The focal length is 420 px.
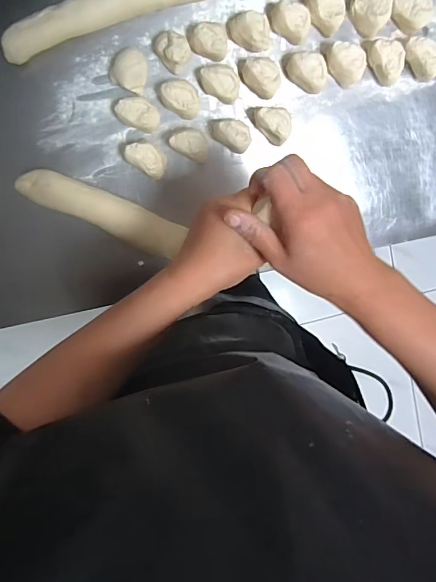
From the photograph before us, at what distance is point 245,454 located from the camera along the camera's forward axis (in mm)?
261

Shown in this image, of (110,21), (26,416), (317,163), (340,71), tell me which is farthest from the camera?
(317,163)

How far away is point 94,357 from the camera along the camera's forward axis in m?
0.368

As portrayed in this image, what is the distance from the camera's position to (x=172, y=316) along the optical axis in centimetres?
38.4

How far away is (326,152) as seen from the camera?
0.559 meters

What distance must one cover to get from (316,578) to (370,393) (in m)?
0.374

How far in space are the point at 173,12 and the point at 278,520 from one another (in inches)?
19.97

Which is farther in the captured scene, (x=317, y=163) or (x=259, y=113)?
(x=317, y=163)

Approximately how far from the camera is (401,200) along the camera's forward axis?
1.915 feet

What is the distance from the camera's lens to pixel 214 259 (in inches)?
15.19

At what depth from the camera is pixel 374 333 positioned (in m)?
0.378

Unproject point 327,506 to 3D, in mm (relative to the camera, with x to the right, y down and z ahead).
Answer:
(54, 103, 249)

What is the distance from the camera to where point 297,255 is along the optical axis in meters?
0.357

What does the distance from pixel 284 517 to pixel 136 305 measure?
201mm

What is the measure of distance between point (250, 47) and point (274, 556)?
48.2cm

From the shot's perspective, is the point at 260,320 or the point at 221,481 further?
the point at 260,320

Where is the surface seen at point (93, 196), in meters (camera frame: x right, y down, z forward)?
(-0.156, -0.121, 0.493)

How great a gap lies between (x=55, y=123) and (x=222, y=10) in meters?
0.258

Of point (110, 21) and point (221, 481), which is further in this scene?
point (110, 21)

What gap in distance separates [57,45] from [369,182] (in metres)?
0.447

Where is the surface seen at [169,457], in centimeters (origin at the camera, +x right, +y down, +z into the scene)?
(-2.9, 8.8, 26.1)

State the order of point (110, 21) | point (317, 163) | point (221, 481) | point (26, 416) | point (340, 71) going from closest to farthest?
point (221, 481) < point (26, 416) < point (110, 21) < point (340, 71) < point (317, 163)

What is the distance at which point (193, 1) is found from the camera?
17.31 inches
